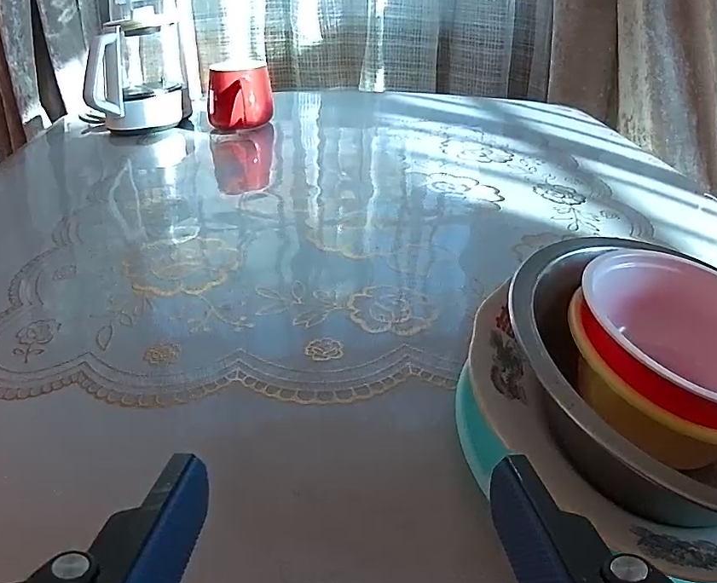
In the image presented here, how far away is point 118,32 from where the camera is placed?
0.588 meters

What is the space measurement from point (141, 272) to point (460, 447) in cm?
25.6

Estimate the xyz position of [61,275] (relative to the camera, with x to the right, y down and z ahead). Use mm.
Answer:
(-226, -15, 355)

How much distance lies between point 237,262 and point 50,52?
908 mm

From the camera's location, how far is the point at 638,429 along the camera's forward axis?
16.9cm

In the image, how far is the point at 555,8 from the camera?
953 mm

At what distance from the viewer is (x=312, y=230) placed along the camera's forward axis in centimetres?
42.0

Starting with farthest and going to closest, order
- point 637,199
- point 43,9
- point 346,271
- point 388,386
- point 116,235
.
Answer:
point 43,9 > point 637,199 > point 116,235 > point 346,271 > point 388,386

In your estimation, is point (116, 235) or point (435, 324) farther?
point (116, 235)

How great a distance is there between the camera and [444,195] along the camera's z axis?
0.494 meters

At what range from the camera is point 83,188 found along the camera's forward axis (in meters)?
0.504

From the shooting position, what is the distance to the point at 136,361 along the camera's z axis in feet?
0.913

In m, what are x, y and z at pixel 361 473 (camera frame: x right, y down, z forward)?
(0.002, 0.080, 0.222)

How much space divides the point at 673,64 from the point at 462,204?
2.504ft

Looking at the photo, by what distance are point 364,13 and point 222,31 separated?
315 millimetres

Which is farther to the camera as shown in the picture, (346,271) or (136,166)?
(136,166)

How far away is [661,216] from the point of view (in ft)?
1.630

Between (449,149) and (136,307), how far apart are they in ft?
1.425

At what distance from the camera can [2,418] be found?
0.230 metres

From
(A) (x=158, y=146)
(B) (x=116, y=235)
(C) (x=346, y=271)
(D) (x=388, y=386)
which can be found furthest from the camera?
(A) (x=158, y=146)

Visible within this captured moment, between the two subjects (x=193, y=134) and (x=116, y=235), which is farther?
(x=193, y=134)

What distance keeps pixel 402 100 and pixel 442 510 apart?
0.767 m

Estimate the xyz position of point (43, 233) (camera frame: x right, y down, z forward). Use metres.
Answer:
(-0.286, -0.057, 0.415)
